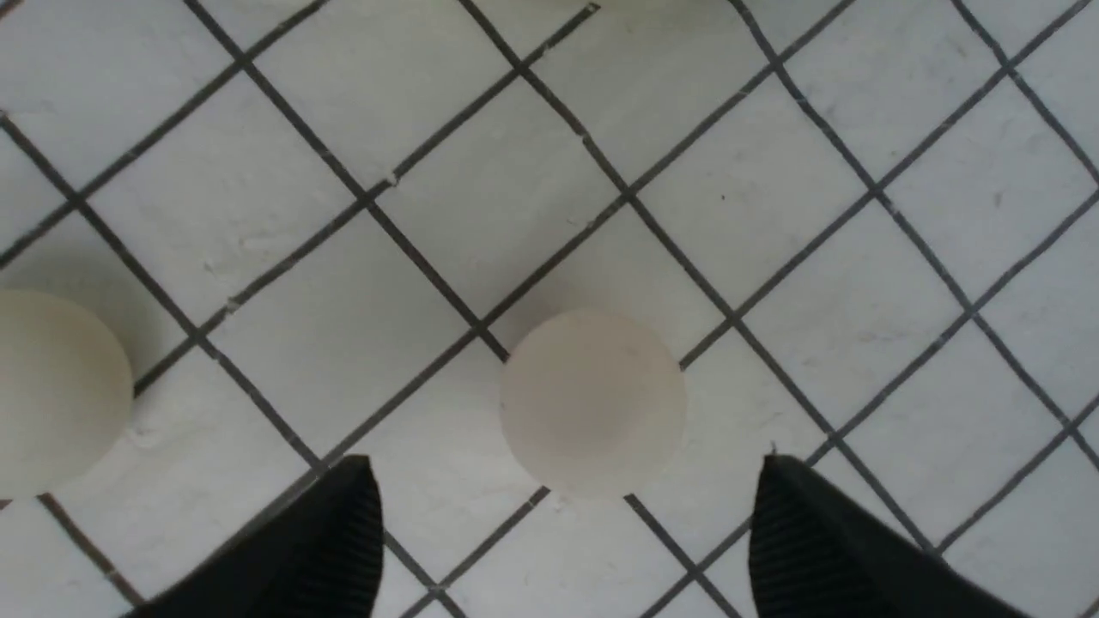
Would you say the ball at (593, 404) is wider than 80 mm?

no

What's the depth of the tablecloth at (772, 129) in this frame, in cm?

18.9 cm

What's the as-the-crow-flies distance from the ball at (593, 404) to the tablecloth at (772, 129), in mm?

86 mm

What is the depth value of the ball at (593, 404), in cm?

15.3 cm

